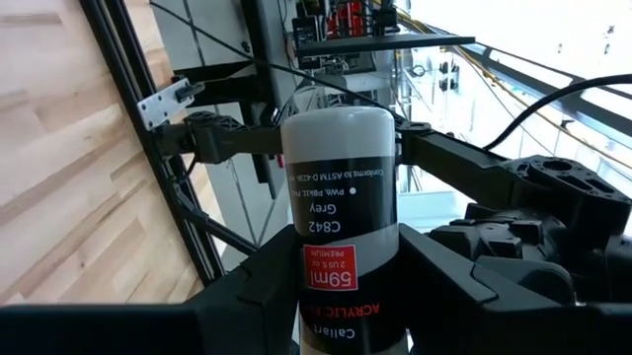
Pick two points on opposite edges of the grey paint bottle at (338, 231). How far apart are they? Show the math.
Physical size ≈ 2.7 cm
Endpoints: (298, 234), (397, 229)
Size in pixels = √((397 − 298)² + (234 − 229)²) = 99 px
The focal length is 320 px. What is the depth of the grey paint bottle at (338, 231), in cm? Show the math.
Depth = focal length × physical size / size in pixels = 320 × 2.7 / 99 = 8.7 cm
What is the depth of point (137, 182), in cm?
54.2
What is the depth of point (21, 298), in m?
0.347
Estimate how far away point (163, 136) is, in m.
0.565
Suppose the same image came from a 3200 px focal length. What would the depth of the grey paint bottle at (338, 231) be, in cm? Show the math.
Depth = focal length × physical size / size in pixels = 3200 × 2.7 / 99 = 87.3 cm
